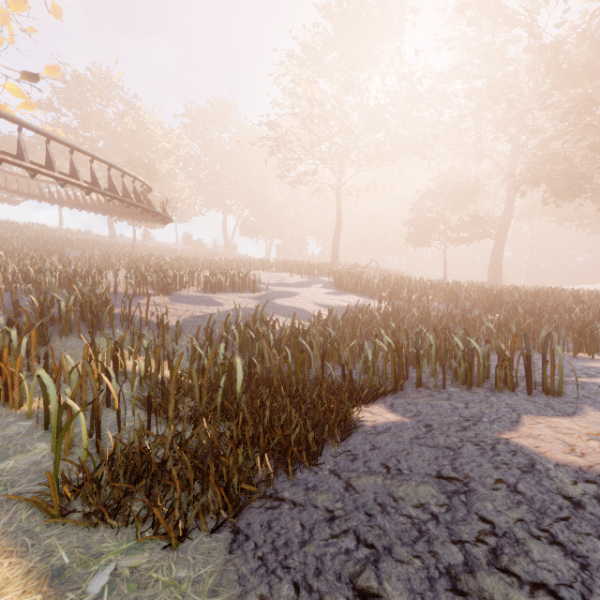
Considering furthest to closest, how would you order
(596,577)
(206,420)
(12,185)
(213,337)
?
(12,185), (213,337), (206,420), (596,577)

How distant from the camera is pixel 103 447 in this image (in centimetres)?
376

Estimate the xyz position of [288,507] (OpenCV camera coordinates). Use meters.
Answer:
(-0.10, 1.85, 2.68)

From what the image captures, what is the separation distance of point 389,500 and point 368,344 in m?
8.65

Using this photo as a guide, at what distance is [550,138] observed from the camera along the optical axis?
2791 cm

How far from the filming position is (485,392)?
6.00 meters

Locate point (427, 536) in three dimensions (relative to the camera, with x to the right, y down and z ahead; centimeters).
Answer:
(99, 185, 235)

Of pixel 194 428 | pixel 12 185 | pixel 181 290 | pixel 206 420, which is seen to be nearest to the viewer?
pixel 194 428

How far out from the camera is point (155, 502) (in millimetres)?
2297

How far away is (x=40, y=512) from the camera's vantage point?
8.60ft

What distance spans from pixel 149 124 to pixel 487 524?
195 feet

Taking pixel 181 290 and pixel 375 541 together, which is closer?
pixel 375 541

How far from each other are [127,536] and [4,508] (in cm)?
131

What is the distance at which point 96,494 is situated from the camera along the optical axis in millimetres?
2758

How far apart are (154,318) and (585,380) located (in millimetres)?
12066

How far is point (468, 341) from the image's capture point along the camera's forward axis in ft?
24.5

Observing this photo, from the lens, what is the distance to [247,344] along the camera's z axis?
9.22 metres

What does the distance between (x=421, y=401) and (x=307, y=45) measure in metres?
35.1

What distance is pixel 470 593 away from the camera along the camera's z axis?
1892 millimetres

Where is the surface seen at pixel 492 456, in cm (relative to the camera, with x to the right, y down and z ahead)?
(228, 185, 356)

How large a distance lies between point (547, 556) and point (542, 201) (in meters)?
34.2

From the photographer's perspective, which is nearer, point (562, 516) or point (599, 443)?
point (562, 516)

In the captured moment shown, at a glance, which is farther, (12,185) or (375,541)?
(12,185)
